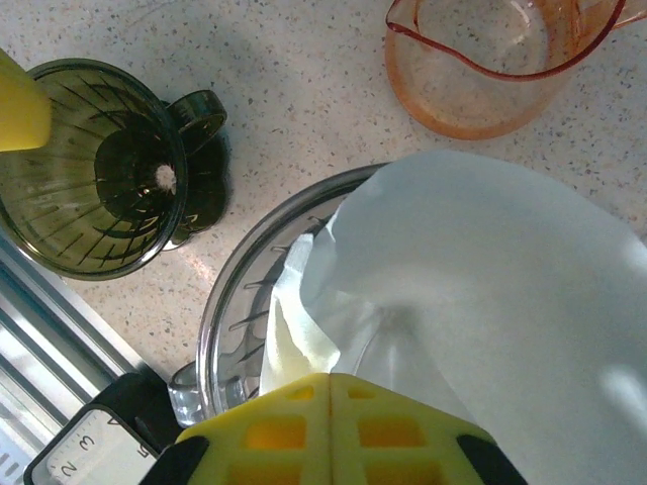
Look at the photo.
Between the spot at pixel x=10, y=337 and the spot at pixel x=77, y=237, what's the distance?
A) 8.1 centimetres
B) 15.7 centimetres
B
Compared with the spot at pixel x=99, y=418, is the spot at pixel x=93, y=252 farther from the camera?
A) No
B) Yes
A
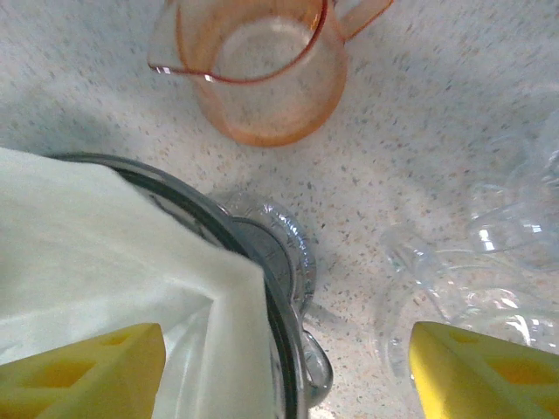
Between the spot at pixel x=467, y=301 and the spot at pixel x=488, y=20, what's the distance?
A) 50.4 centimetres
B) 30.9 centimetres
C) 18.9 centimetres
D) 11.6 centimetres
C
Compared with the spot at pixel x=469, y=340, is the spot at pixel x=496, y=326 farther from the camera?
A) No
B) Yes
B
